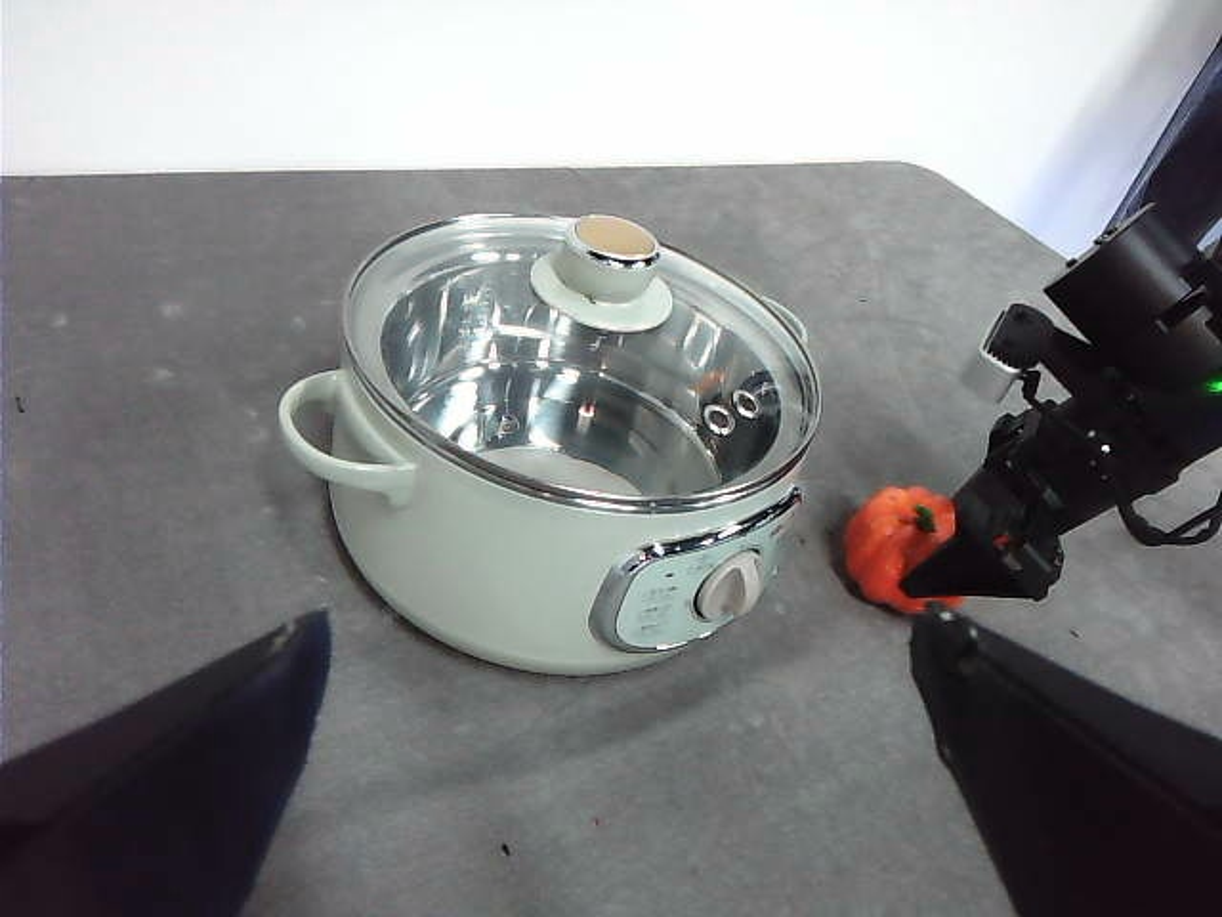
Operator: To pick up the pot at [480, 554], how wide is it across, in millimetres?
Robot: Close to 234 millimetres.
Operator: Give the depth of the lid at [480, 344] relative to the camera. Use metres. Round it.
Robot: Estimated at 0.50 metres.
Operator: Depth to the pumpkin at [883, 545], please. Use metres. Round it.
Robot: Close to 0.51 metres.
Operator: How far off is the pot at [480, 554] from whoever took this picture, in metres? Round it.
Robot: 0.37 metres or so.
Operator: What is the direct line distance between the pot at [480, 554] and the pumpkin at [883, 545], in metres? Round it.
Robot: Somewhere around 0.26 metres.
